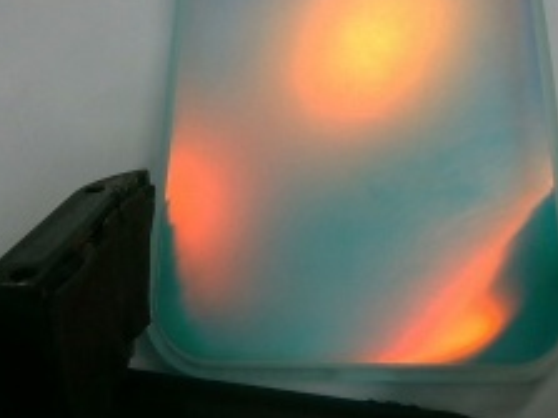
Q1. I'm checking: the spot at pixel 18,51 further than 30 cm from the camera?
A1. no

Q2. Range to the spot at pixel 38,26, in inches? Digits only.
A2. 4.8

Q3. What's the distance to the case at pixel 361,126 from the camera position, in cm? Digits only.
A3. 10.0

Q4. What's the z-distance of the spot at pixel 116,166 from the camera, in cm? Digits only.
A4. 11.1

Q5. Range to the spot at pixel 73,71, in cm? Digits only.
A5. 11.8

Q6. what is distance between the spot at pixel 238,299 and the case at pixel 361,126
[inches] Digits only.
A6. 1.5

